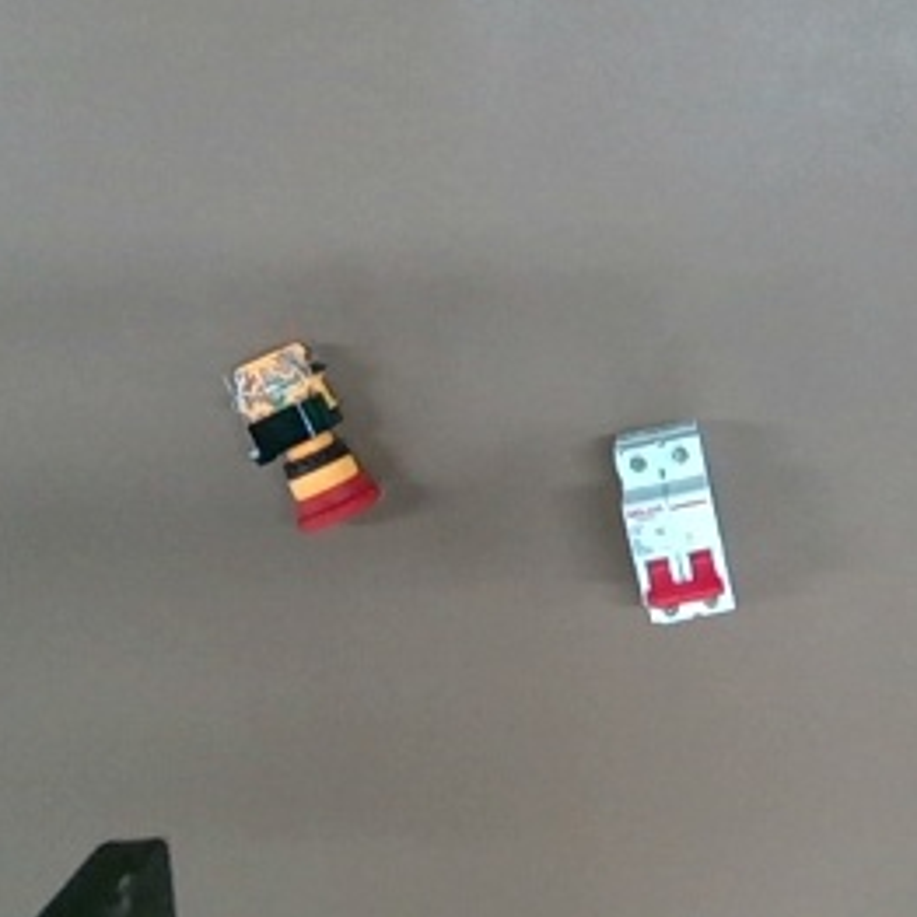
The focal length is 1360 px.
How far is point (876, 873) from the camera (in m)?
0.64
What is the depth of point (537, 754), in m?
0.62
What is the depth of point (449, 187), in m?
0.58
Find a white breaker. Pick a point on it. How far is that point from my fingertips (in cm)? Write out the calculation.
Where the fingertips would meet: pixel (572, 859), depth: about 16.4 cm
White breaker: pixel (680, 568), depth: about 53.8 cm
Forward = object depth - fingertip depth = 53.8 - 16.4 = 37.4 cm
Right of the fingertips: about 1.8 cm
Down from the fingertips: about 2.1 cm
Total distance = sqrt(forward^2 + right^2 + down^2) = sqrt(37.4^2 + 1.8^2 + 2.1^2) = 37.5 cm
